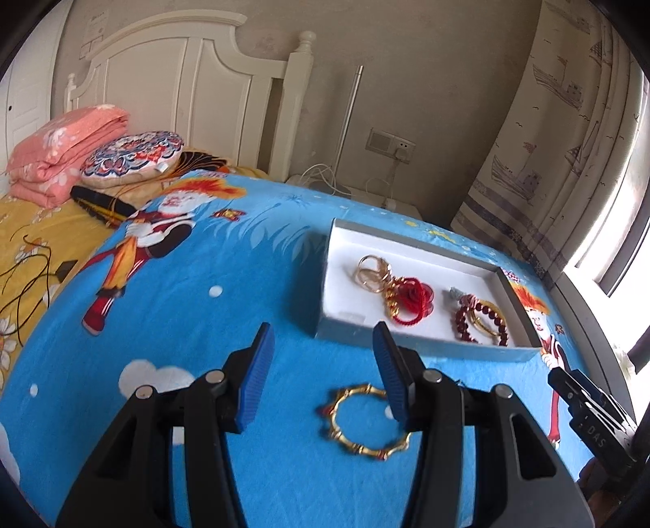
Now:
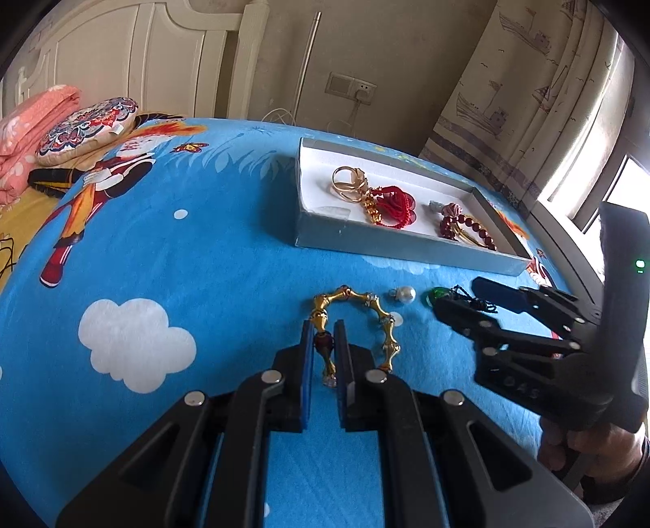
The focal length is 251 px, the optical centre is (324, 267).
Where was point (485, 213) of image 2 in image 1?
[506, 294]
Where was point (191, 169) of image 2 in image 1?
[228, 242]
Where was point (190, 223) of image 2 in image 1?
[224, 302]
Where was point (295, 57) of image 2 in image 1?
[337, 111]
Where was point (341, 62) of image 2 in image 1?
[382, 118]
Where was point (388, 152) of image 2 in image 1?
[419, 228]
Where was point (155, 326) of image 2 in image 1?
hidden
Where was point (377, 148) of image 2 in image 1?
[409, 222]
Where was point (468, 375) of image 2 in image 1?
hidden
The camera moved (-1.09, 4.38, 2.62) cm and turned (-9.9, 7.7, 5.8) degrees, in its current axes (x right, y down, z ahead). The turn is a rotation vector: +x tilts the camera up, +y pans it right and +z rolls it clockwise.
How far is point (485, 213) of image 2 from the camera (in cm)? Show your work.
Match in image 1: (506, 294)
Lens distortion: too large to triangulate
Estimated depth ≈ 32.8 cm
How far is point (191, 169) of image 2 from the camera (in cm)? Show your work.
Match in image 1: (228, 242)
Lens distortion: too large to triangulate
Estimated depth ≈ 23.8 cm
